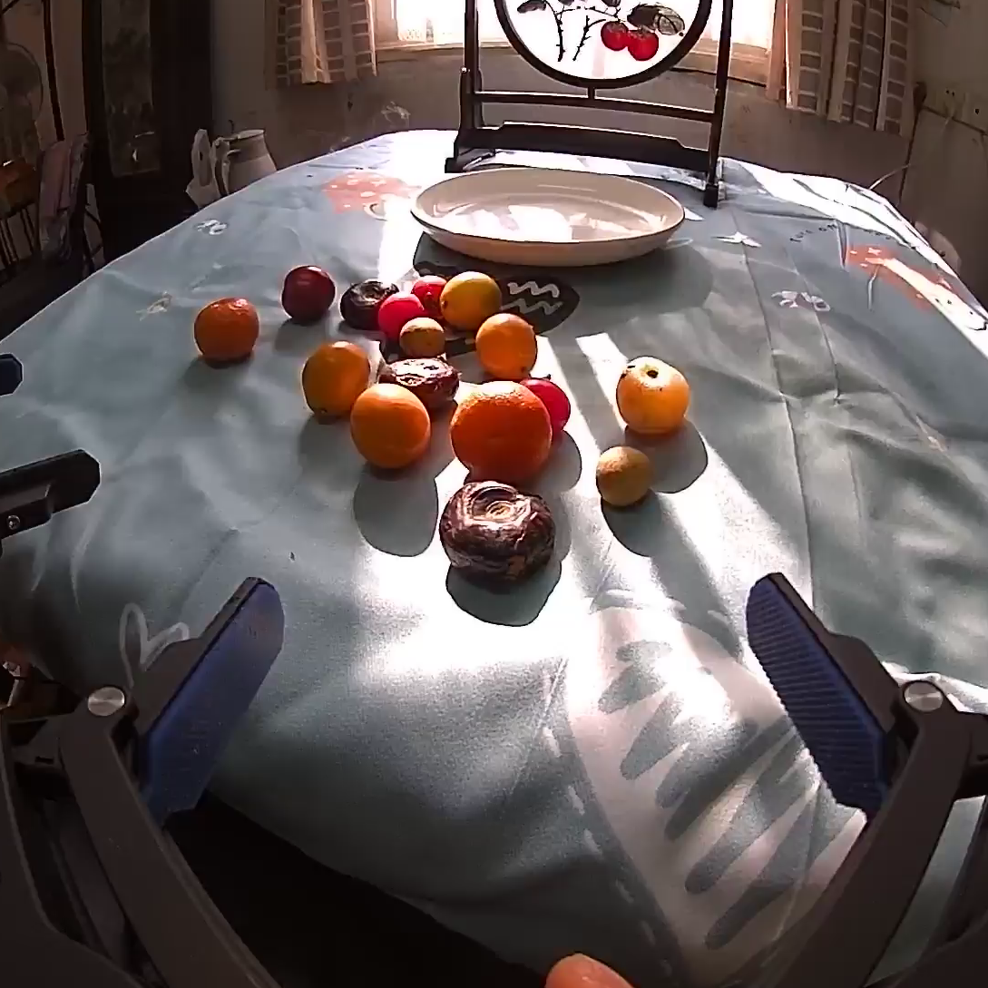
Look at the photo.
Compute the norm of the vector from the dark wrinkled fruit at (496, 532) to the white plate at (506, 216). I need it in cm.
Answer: 42 centimeters
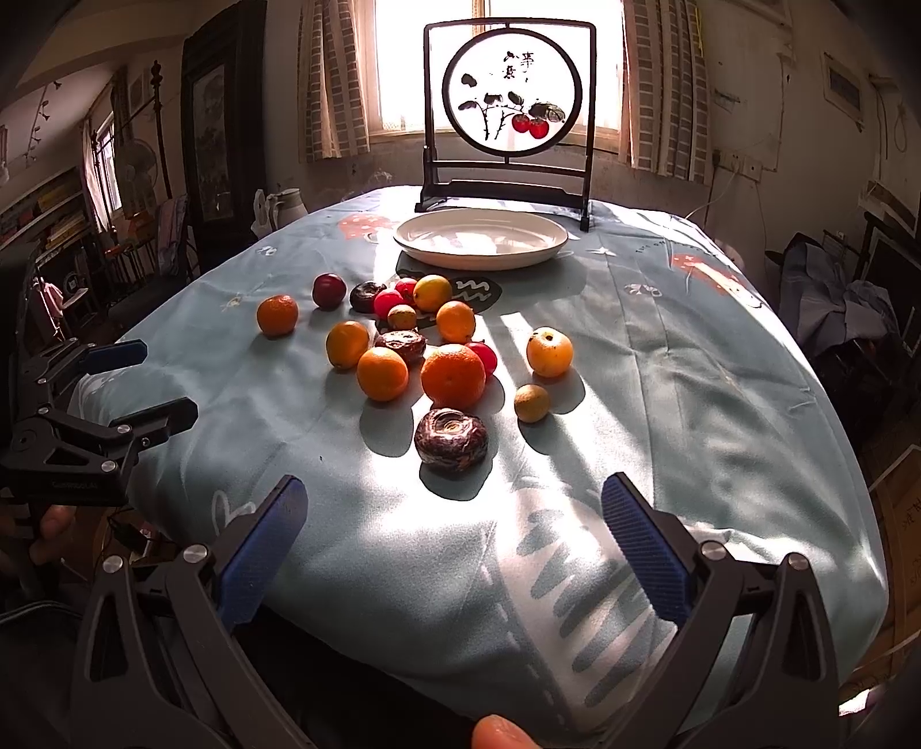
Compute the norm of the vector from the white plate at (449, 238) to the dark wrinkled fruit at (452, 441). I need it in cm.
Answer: 42 centimeters
